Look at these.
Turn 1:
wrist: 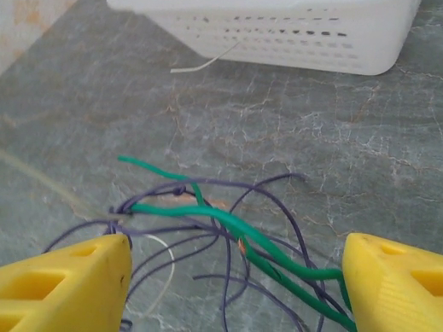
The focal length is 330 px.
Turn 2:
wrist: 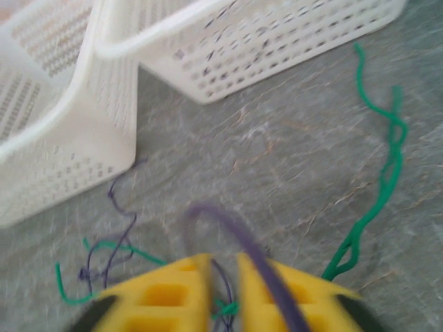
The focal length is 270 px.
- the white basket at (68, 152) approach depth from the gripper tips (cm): 12.3
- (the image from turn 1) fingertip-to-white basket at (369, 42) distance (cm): 16.2
